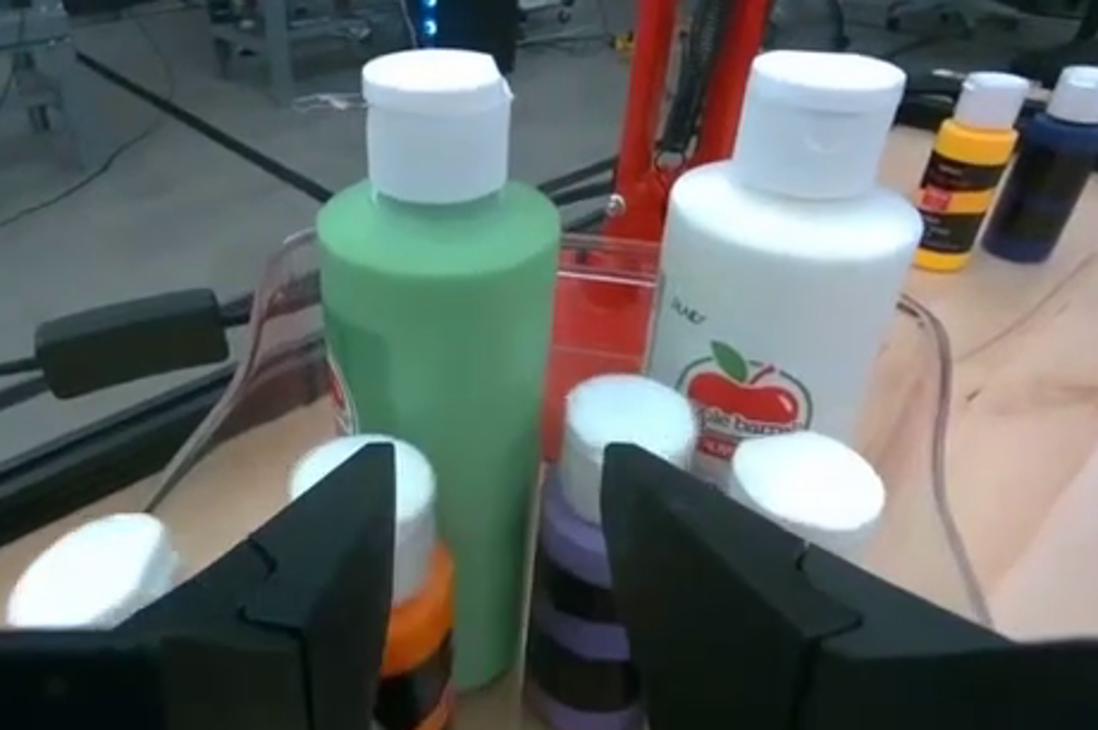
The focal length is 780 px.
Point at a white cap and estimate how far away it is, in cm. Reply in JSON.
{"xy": [435, 89], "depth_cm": 13.4}
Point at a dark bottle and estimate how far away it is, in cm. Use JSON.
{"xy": [1068, 132], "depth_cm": 38.9}
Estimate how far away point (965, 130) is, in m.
0.383
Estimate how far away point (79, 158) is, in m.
2.870
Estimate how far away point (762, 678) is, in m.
0.066
